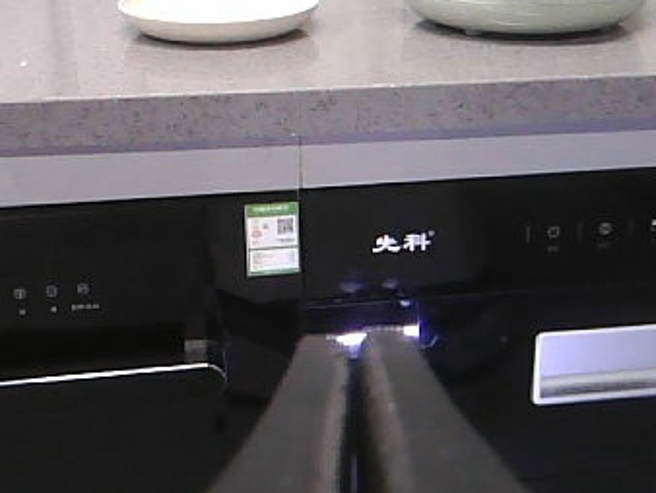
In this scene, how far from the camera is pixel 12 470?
85.2 cm

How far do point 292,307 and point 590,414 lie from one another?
310 millimetres

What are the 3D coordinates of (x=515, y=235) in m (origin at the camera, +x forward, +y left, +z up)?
(0.835, -0.163, 0.009)

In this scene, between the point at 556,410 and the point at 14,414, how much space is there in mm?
483

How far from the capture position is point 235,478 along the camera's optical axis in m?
0.086

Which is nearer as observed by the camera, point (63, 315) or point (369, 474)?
point (369, 474)

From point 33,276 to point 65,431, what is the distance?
0.142 meters

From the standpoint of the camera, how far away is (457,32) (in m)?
0.919

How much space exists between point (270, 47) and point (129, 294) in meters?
0.255

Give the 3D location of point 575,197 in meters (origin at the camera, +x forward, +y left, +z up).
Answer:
(0.826, -0.214, 0.043)

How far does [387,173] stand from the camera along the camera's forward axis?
31.24 inches

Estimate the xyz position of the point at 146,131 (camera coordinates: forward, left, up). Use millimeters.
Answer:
(747, 141, 90)

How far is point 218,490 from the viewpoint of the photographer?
0.276 feet

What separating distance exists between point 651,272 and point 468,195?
191mm

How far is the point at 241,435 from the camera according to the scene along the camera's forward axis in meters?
0.883

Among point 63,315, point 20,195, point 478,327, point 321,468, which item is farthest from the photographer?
point 478,327

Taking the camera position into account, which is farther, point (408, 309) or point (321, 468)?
point (408, 309)

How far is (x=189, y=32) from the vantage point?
2.809 ft

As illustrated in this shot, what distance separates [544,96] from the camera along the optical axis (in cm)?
77.1

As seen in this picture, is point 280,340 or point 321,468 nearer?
point 321,468

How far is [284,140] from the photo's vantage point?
2.524 feet

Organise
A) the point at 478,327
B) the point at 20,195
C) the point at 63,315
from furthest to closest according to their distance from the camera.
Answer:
1. the point at 478,327
2. the point at 63,315
3. the point at 20,195

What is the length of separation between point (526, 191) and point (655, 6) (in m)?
0.338
